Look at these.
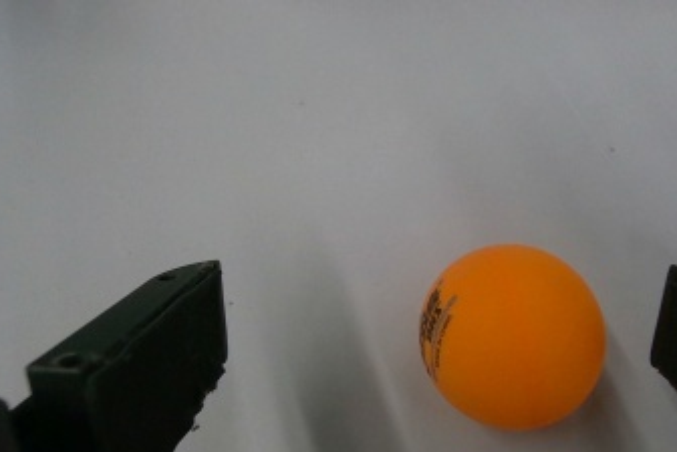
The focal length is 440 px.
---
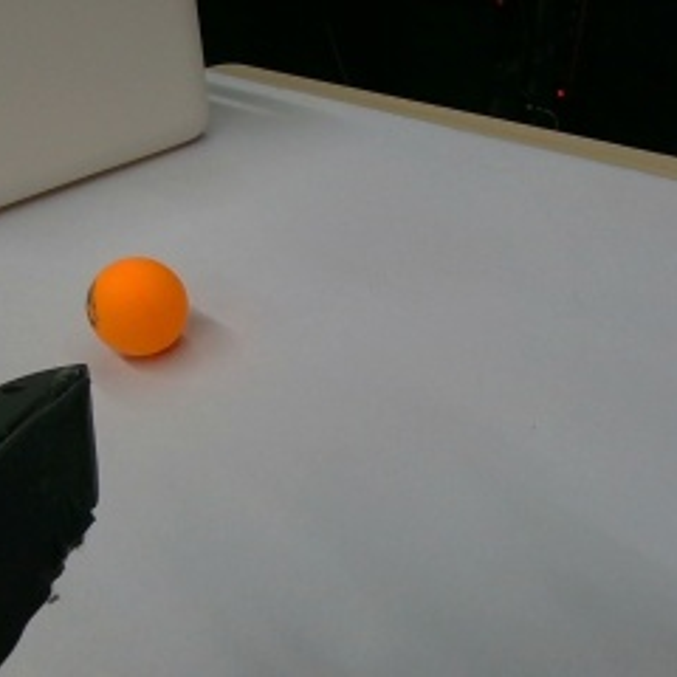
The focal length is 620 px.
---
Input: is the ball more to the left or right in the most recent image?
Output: Left.
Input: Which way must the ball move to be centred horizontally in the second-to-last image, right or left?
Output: Left.
